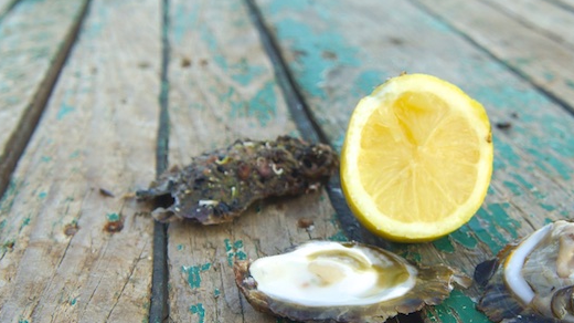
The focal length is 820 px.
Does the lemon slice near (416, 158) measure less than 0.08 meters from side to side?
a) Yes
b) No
a) Yes
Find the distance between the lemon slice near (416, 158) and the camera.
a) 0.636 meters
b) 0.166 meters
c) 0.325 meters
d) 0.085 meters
c) 0.325 meters
